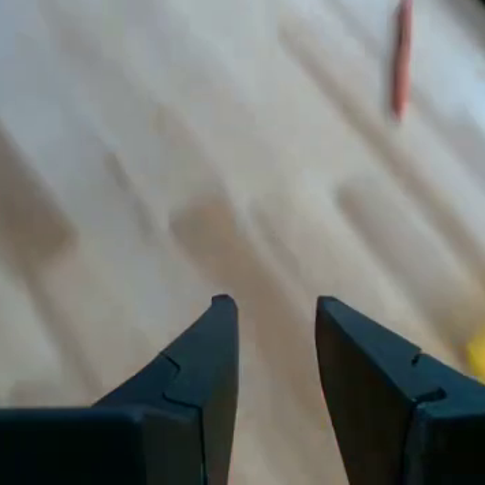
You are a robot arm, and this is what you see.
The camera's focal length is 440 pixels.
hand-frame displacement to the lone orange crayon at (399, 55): 3.8 inches to the right / 2.6 inches up / 9.0 inches forward.
